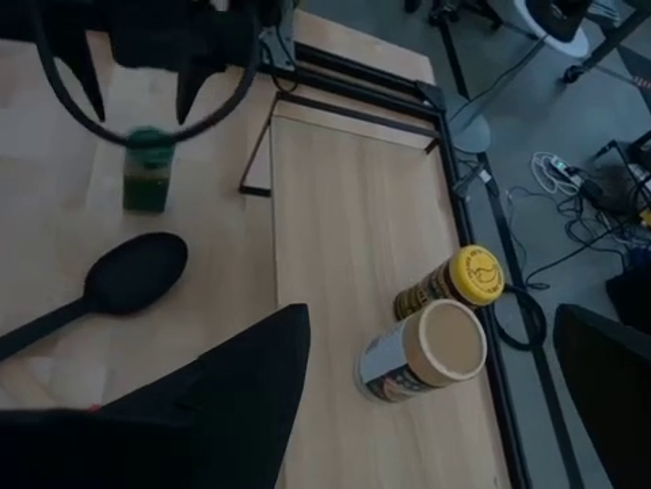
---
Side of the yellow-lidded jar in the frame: right.
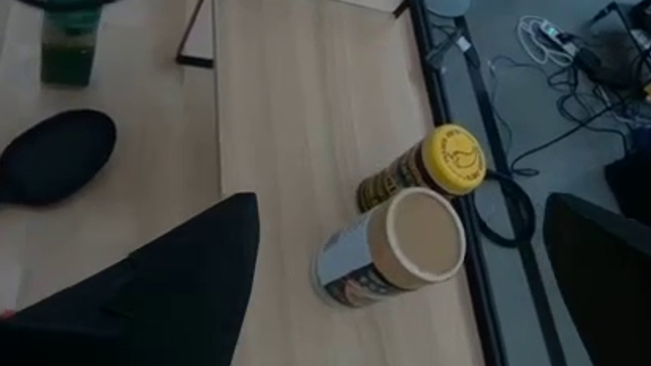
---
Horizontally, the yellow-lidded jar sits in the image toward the right.
